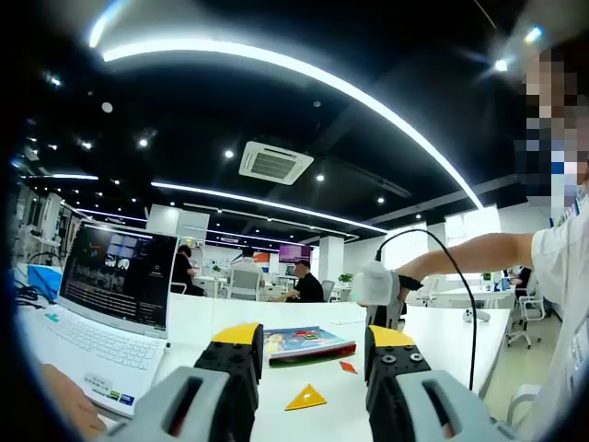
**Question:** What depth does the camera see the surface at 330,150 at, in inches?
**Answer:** 93.5 inches.

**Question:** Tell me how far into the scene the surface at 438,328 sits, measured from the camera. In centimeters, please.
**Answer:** 45.0 centimeters.

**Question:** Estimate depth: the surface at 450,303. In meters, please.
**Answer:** 1.553 meters.

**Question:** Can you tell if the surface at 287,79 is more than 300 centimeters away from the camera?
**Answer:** No.

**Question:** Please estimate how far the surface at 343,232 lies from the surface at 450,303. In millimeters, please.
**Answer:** 3215 millimeters.

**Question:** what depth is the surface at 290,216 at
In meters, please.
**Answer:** 4.326 meters.

